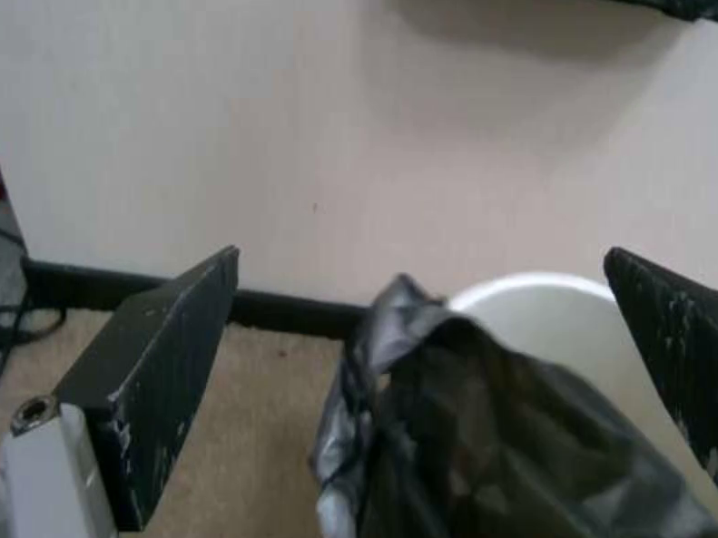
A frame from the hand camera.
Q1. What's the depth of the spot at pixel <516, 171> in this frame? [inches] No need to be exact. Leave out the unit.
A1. 20

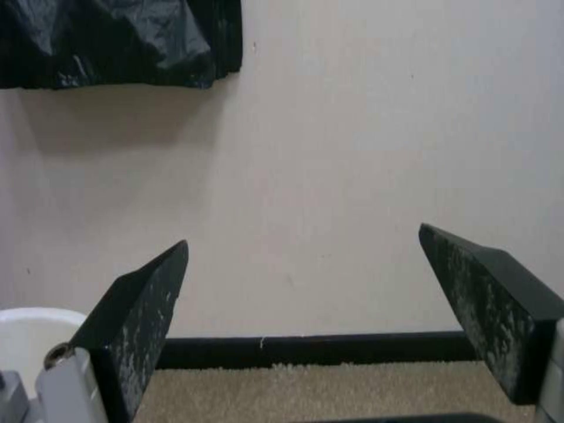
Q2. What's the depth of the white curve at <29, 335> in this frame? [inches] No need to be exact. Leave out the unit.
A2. 11

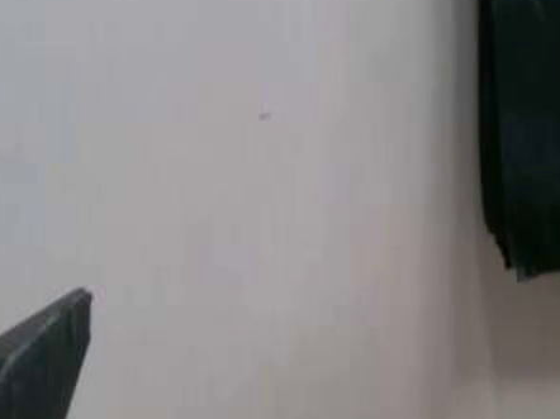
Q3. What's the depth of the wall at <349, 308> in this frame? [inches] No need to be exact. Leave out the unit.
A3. 18

